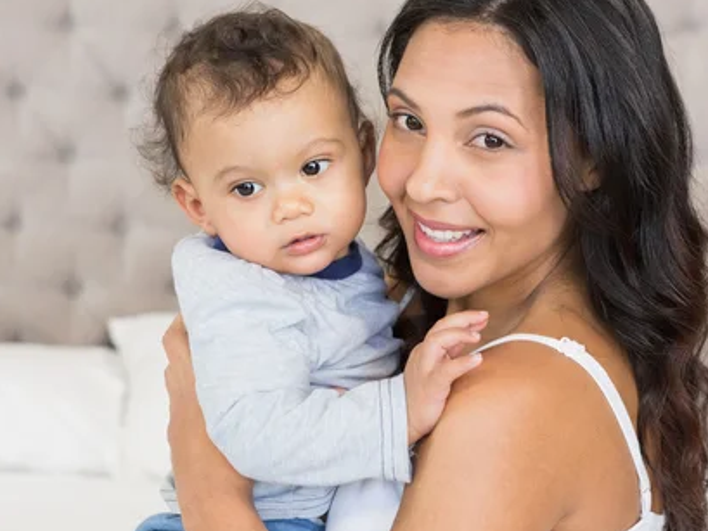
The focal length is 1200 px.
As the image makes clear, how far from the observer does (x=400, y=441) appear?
1203 millimetres

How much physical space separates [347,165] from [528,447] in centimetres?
41

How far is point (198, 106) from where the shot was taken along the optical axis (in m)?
1.36

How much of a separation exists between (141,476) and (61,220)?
29.3 inches

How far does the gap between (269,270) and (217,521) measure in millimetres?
285

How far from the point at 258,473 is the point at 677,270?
53 centimetres

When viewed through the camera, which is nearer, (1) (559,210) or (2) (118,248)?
(1) (559,210)

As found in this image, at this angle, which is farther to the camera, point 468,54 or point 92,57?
point 92,57

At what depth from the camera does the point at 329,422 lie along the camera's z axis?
123cm

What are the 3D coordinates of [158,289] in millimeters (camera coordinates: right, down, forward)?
(-500, 62, 3056)

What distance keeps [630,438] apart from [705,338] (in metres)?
0.24

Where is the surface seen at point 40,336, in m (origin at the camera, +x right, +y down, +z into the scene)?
(-0.80, 0.18, 3.04)

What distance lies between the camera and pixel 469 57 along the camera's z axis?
130 centimetres

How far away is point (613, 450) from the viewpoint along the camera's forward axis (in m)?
1.25

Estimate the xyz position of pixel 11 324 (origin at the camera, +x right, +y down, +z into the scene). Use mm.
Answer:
(-873, 150, 3027)

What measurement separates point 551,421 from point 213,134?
49 cm

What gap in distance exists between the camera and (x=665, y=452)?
1.40 meters

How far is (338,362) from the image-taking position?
55.0 inches

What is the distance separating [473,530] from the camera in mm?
1134

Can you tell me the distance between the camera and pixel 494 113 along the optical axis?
50.7 inches

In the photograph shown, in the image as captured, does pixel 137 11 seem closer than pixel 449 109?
No
